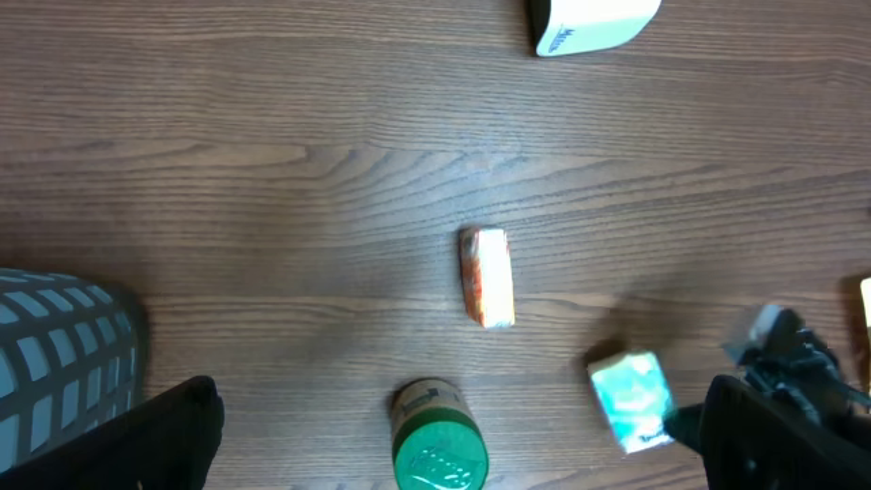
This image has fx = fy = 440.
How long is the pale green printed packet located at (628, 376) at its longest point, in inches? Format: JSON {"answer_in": 3.0}
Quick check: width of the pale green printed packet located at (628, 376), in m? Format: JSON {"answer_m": 0.053}
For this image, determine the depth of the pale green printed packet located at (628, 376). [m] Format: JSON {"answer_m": 0.358}
